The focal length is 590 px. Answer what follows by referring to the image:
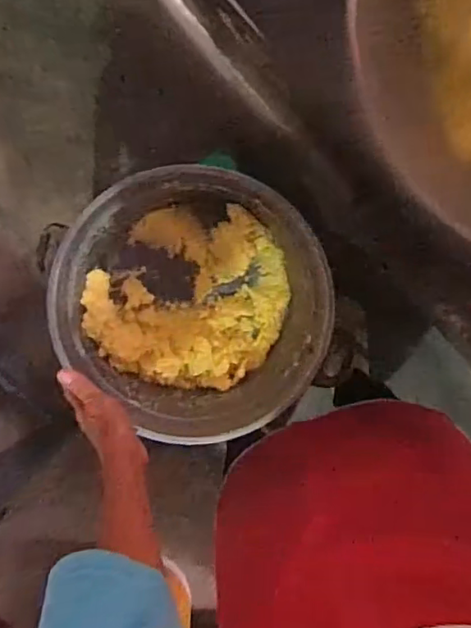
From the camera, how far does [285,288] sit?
0.77 m

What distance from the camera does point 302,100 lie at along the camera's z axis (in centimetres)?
73.2

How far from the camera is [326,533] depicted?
66.6 cm

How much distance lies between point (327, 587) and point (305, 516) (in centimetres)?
9.2

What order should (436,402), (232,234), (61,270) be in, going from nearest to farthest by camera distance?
(61,270)
(232,234)
(436,402)

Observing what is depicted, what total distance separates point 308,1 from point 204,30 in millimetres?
145

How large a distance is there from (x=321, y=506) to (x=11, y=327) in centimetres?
87.4

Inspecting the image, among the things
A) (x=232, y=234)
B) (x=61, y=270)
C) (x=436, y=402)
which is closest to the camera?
(x=61, y=270)

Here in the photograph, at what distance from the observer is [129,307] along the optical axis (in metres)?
0.75

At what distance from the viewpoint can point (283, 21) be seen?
68.5 cm

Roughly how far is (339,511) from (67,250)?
0.43 meters

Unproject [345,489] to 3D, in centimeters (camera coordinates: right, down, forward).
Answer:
(13.1, 20.9, 71.8)

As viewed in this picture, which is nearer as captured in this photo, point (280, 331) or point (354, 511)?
point (354, 511)

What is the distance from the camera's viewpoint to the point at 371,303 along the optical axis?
46.29 inches

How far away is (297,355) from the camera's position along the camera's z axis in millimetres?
724

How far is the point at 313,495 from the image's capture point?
2.354ft

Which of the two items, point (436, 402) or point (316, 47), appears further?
point (436, 402)

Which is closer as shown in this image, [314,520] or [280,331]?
[314,520]

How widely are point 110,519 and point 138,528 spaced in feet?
0.09

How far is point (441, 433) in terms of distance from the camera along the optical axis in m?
0.78

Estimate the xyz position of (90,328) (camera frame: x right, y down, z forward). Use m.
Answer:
(-0.173, 0.017, 0.706)

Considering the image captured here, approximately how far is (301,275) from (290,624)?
0.37 meters

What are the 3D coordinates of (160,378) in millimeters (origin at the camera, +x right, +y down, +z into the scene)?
(-95, 81, 753)
